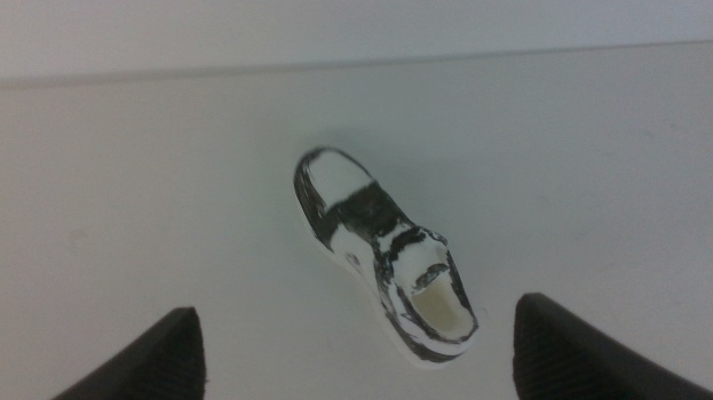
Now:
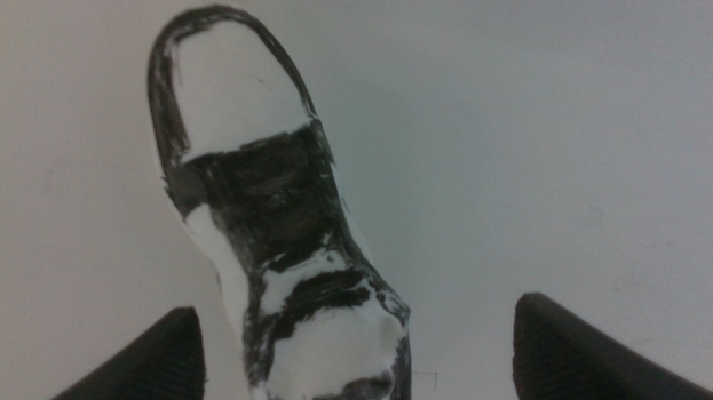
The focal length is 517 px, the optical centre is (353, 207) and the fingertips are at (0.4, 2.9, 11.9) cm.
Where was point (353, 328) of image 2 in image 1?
[423, 250]
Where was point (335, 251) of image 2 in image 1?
[404, 223]
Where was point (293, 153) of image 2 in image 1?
[371, 193]
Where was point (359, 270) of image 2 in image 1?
[417, 228]
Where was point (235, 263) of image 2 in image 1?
[362, 241]
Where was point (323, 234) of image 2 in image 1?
[396, 219]
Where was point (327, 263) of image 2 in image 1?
[402, 228]
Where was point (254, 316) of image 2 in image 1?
[378, 257]
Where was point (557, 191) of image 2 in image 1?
[516, 193]
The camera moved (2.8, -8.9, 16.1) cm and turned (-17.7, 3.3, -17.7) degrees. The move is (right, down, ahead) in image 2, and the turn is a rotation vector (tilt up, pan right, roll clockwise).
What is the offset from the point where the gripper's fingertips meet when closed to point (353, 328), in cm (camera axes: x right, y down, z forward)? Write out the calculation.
In image 1: (423, 250)
Lens distortion: small
With the camera's turn undone = (423, 250) rotated by (17.7, -3.3, 17.7) degrees = (402, 106)
Parallax in y = 106 − 328 = -222 px
Pixels from centre = 106 − 207 = -101 px
Depth = (focal length × move down − pixels from centre × move ahead) / parallax = (517 × (-8.9) − (-101) × 16.1) / (-222) = (-4601.3 − (-1626.1)) / (-222) = -2975.2 / (-222) = 13.4 cm
Right of the camera = (x − centre x) × depth / focal length = (353 − 353) × 13.4 / 517 = 0.0 cm
Down from the camera = (y − centre y) × depth / focal length = (328 − 207) × 13.4 / 517 = 3.1 cm
Offset = (right, down, depth) − fingertips = (0.0, 3.1, 13.4) − (0.4, 2.9, 11.9) = (-0.4, 0.2, 1.5) cm
Between the fingers? maybe
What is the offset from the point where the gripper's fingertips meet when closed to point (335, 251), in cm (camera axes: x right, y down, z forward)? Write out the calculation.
In image 1: (404, 223)
Lens distortion: small
With the camera's turn undone = (404, 223) rotated by (17.7, -3.3, 17.7) degrees = (393, 73)
Parallax in y = 73 − 251 = -178 px
Pixels from centre = 73 − 207 = -134 px
Depth = (focal length × move down − pixels from centre × move ahead) / parallax = (517 × (-8.9) − (-134) × 16.1) / (-178) = (-4601.3 − (-2157.4)) / (-178) = -2443.9 / (-178) = 13.7 cm
Right of the camera = (x − centre x) × depth / focal length = (335 − 353) × 13.7 / 517 = -0.5 cm
Down from the camera = (y − centre y) × depth / focal length = (251 − 207) × 13.7 / 517 = 1.2 cm
Offset = (right, down, depth) − fingertips = (-0.5, 1.2, 13.7) − (0.4, 2.9, 11.9) = (-0.9, -1.7, 1.8) cm
Between the fingers? no
